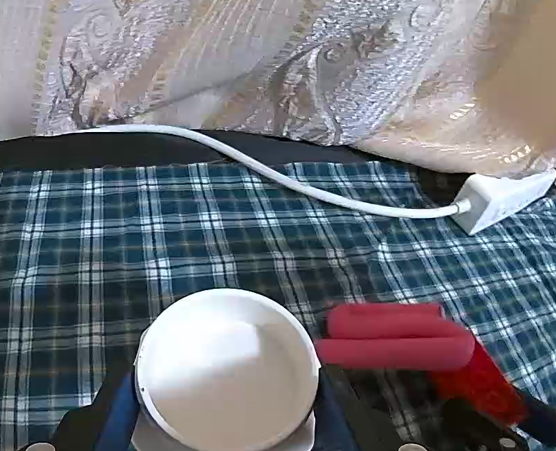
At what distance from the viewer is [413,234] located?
31.5cm

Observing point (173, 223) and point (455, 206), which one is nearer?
point (173, 223)

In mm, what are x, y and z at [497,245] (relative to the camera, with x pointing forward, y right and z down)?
(337, 193, 14)

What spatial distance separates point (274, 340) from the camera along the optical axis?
0.119m

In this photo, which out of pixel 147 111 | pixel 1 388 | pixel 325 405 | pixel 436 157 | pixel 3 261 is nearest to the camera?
pixel 325 405

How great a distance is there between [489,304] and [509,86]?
19.9 cm

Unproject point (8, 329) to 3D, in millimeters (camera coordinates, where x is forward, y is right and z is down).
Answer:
(180, -136, 52)

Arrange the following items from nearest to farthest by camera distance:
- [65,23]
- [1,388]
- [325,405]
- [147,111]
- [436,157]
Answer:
[325,405] → [1,388] → [65,23] → [147,111] → [436,157]

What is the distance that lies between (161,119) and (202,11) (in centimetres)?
10.3

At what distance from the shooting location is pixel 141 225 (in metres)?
0.256

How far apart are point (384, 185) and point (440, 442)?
0.710ft

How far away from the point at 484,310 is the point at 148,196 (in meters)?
0.249

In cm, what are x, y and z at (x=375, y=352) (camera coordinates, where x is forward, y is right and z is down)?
(19.9, 4.9, 6.1)

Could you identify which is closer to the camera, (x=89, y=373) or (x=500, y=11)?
(x=89, y=373)

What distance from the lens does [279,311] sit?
0.397ft

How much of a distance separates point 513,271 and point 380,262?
0.443ft

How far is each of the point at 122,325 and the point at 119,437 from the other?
0.407 feet

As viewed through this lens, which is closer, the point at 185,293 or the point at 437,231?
the point at 185,293

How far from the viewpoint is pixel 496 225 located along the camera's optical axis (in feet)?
1.187

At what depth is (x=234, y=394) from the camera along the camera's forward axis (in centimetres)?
10.8

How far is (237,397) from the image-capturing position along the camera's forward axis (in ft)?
0.353

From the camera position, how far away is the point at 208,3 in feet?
0.798

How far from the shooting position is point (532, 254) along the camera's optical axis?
34.1cm
